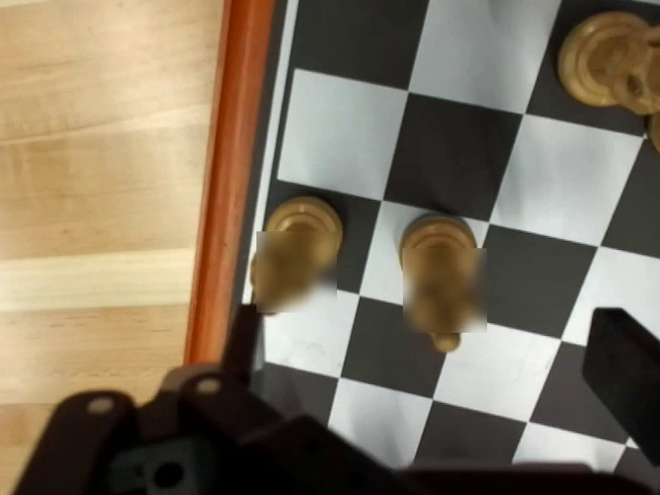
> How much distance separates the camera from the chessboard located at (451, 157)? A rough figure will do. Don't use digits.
two hundred thirteen millimetres
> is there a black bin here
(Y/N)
N
